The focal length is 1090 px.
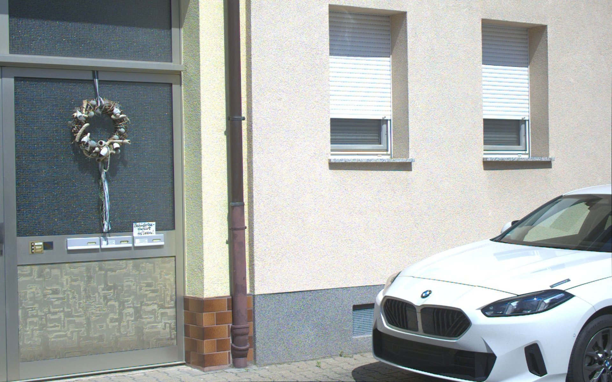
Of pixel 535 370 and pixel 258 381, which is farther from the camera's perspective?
pixel 258 381

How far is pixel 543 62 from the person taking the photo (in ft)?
34.5

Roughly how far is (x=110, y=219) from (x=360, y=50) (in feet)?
8.87

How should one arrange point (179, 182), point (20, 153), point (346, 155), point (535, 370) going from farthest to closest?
point (346, 155)
point (179, 182)
point (20, 153)
point (535, 370)

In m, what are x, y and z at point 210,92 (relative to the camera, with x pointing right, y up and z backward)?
(-0.72, 0.72, -8.45)

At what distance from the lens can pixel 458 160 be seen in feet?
31.9

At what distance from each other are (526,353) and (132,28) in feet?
14.6

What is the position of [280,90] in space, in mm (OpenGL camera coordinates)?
(-189, 767, -8694)

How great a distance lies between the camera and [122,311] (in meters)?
8.35

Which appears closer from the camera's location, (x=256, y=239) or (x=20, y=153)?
(x=20, y=153)

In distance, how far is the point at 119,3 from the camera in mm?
8468

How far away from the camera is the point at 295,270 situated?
874cm

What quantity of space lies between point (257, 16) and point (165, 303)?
235cm

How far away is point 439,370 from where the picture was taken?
23.5 feet

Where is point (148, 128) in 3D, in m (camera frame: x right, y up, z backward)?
(-1.21, 0.46, -8.47)

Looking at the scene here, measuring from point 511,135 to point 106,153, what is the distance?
4.19 m

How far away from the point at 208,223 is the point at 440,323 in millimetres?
2148

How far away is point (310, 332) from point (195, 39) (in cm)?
250

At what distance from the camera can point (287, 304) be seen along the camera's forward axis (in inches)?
343

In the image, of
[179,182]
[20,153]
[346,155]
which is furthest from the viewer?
[346,155]

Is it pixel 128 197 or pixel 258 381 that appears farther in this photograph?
pixel 128 197

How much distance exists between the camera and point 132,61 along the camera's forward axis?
8.45 metres

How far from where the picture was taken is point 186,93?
28.3ft
